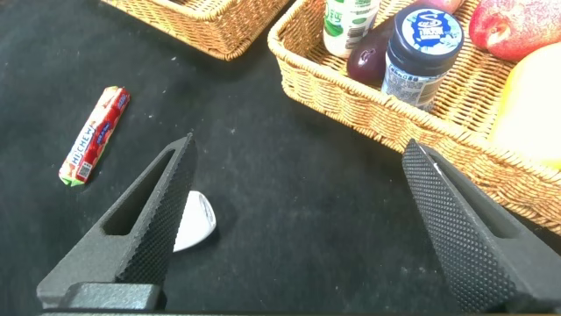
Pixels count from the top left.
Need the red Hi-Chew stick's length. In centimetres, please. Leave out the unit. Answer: 13.2
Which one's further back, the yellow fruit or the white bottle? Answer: white bottle
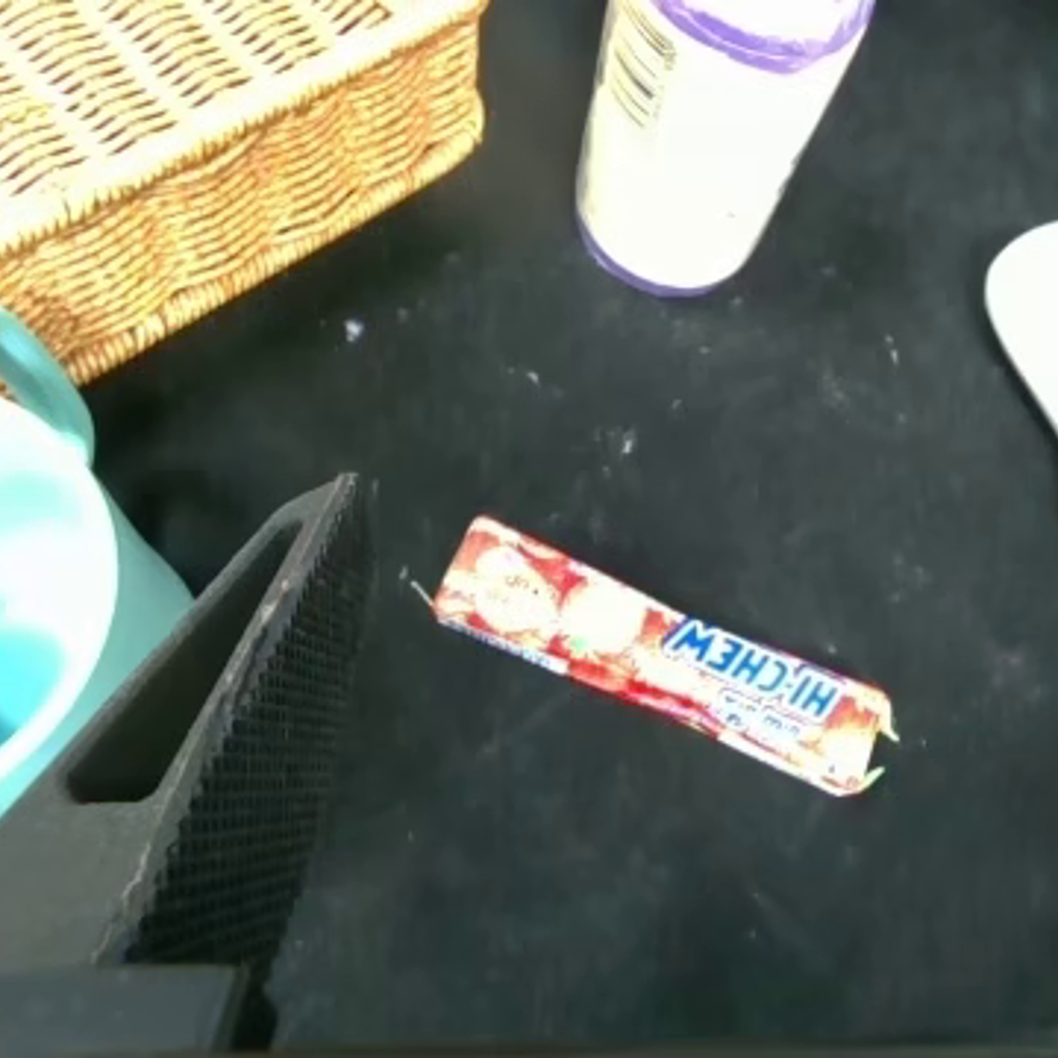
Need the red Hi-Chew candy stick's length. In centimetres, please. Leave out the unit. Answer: 12.4
